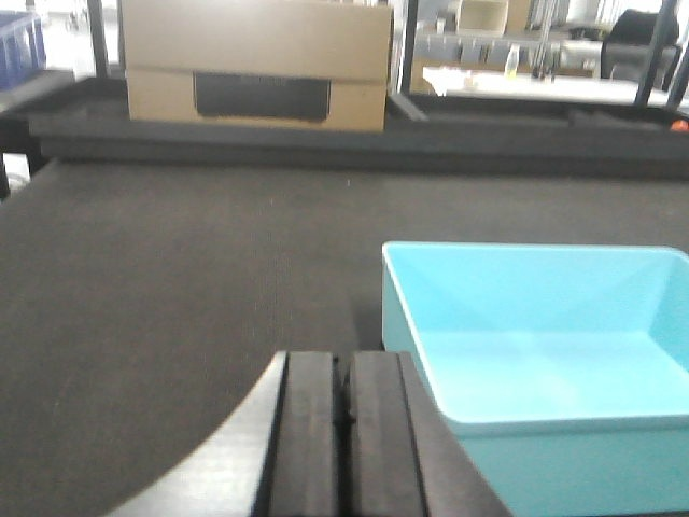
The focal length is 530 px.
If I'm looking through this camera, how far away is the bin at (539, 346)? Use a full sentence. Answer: The distance from the camera to the bin at (539, 346) is 54.6 centimeters.
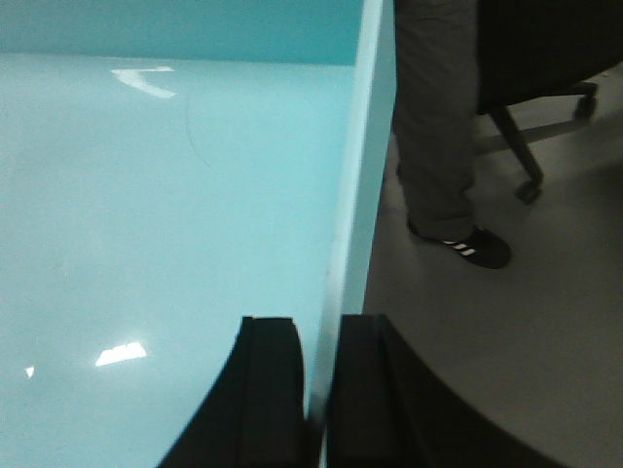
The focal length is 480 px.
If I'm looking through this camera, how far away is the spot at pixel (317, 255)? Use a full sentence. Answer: The distance from the camera to the spot at pixel (317, 255) is 22.0 centimeters.
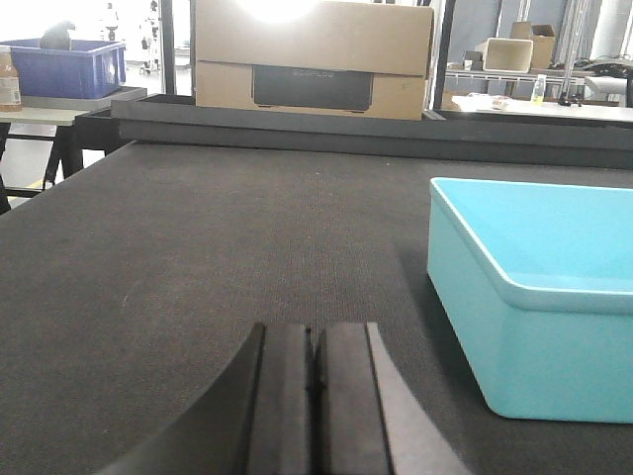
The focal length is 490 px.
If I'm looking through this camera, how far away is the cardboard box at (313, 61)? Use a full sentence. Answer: The distance from the camera to the cardboard box at (313, 61) is 92.9 centimeters.
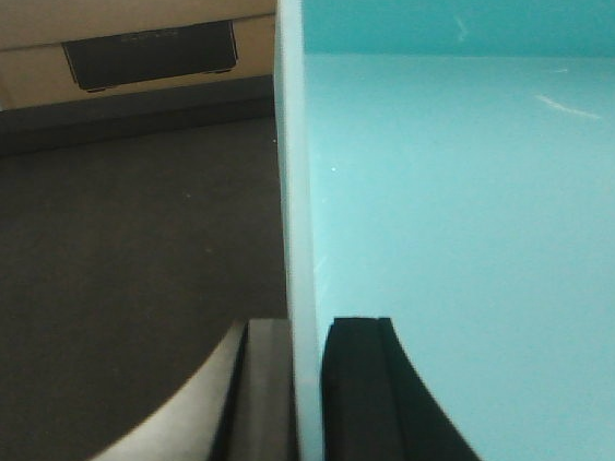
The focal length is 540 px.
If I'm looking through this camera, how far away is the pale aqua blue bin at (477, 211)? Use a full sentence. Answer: The distance from the camera to the pale aqua blue bin at (477, 211) is 21.5 centimeters.
